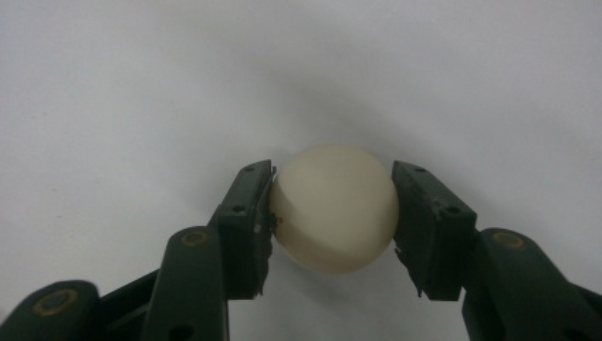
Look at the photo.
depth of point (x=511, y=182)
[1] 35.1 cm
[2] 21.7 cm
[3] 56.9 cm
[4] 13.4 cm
[4]
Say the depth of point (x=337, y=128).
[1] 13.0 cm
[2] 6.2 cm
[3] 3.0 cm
[1]
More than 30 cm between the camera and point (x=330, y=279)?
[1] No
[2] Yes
[1]
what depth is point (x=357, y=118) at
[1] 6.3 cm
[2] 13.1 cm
[2]
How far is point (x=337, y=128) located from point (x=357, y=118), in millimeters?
10 mm
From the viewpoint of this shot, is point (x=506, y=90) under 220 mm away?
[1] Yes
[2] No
[1]
